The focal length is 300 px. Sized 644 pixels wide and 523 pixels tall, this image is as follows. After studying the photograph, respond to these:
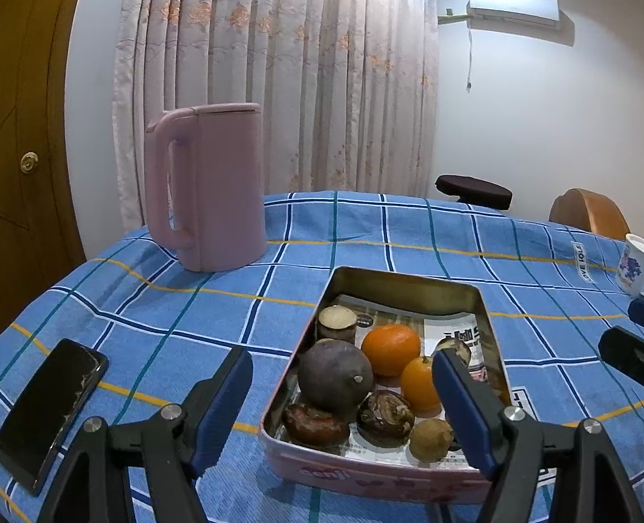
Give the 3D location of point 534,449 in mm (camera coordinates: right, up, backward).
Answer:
(52, -46, -48)

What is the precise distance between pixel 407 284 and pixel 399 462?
175 mm

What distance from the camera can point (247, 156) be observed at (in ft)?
1.148

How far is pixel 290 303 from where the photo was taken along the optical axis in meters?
0.314

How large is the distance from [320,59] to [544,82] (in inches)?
78.20

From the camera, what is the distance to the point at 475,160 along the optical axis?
230.2 centimetres

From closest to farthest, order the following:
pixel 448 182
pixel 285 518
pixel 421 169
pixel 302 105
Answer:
pixel 285 518
pixel 302 105
pixel 448 182
pixel 421 169

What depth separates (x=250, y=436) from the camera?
171mm

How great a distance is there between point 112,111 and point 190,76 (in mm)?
291

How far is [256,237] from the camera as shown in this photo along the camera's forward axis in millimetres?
404

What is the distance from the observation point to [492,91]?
6.421 ft

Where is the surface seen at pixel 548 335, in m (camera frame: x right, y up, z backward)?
(0.254, -0.081, -0.255)

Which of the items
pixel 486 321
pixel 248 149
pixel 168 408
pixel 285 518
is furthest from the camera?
pixel 248 149

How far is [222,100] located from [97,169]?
491 millimetres

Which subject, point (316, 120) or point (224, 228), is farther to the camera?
point (316, 120)

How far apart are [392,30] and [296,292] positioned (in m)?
1.988

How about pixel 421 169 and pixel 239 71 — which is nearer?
pixel 239 71

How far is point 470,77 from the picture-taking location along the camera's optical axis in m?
2.013

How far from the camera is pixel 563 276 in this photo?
1.250 feet

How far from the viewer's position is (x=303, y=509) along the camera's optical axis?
0.125 m

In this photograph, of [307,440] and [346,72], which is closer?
[307,440]

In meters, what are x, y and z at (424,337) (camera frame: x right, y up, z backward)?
(0.098, -0.073, -0.267)

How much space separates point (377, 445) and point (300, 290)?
0.659 ft
